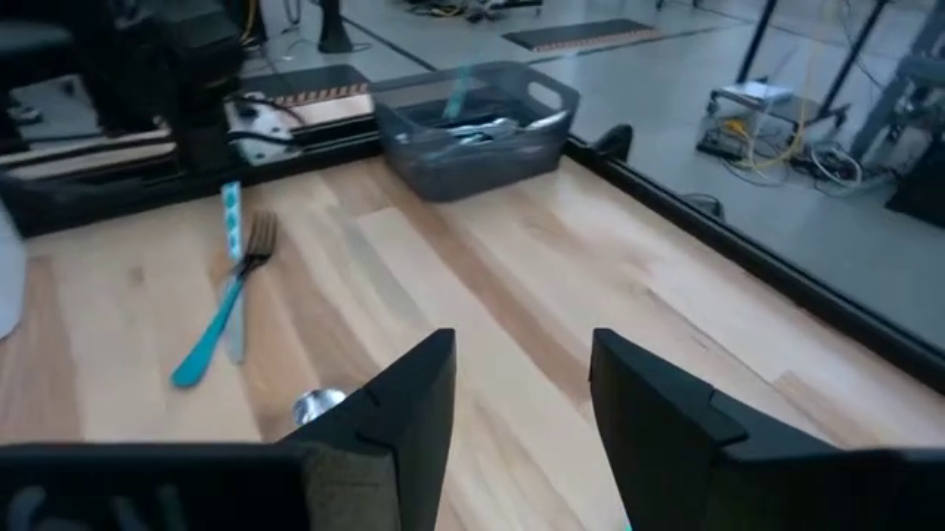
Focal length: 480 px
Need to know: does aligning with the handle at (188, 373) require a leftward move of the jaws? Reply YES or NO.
YES
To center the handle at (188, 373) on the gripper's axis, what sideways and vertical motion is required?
left by 202 millimeters, then down by 119 millimeters
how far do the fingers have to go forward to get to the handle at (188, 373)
about 169 millimeters
